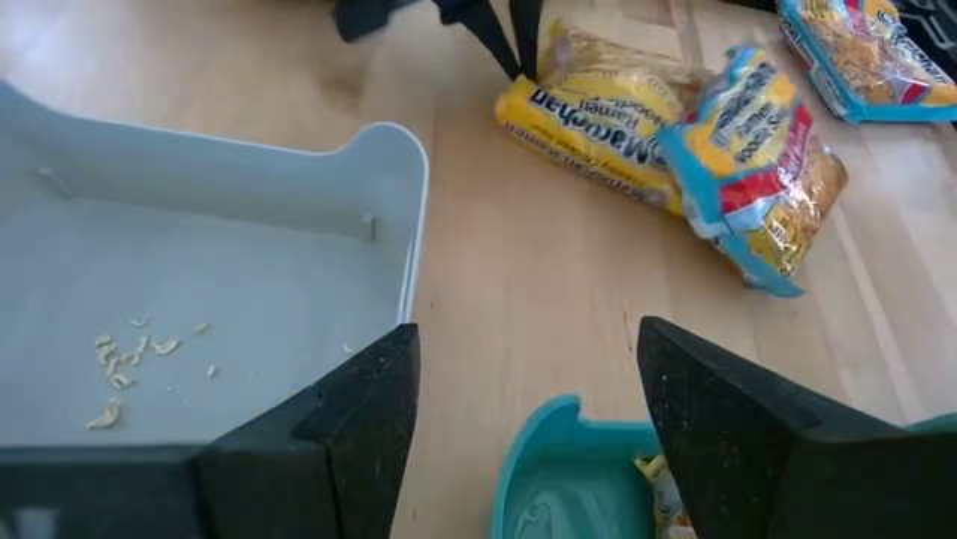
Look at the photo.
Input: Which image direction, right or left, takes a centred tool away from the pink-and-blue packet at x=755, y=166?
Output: left
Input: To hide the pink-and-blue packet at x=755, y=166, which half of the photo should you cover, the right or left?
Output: right
